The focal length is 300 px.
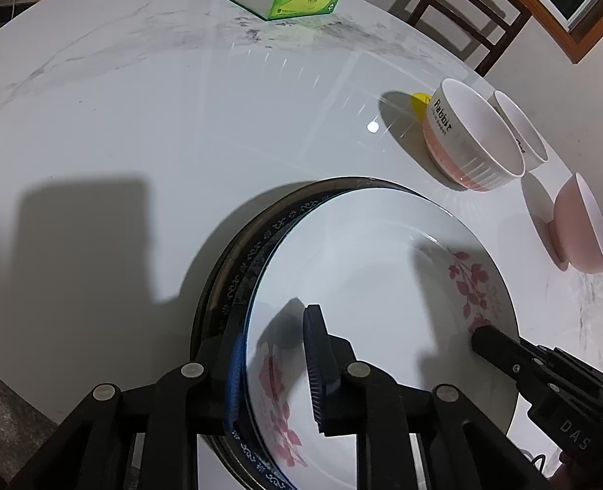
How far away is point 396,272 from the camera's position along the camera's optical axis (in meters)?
0.166

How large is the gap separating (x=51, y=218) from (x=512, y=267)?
386mm

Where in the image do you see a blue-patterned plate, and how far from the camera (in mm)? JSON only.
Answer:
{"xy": [254, 257], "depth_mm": 125}

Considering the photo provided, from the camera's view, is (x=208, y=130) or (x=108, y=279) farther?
(x=208, y=130)

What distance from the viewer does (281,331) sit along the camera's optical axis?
11.7 cm

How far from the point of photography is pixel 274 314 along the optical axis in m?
0.115

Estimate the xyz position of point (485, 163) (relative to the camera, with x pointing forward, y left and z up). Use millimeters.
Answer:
(197, -148, 63)

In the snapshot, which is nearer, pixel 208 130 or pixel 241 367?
pixel 241 367

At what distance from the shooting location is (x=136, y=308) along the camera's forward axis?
129 mm

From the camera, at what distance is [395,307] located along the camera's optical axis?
0.528 feet

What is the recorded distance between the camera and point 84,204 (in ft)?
0.446

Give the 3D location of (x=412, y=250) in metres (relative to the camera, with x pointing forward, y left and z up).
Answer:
(0.169, -0.066, -0.003)

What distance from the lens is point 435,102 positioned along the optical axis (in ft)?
0.700

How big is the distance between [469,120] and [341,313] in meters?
0.260

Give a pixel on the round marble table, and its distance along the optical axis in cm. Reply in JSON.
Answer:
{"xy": [136, 104], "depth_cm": 17.1}

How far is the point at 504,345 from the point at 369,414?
125 mm

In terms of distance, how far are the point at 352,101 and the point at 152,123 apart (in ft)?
0.574

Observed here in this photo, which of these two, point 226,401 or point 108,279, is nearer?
point 226,401

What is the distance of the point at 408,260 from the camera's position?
0.555ft
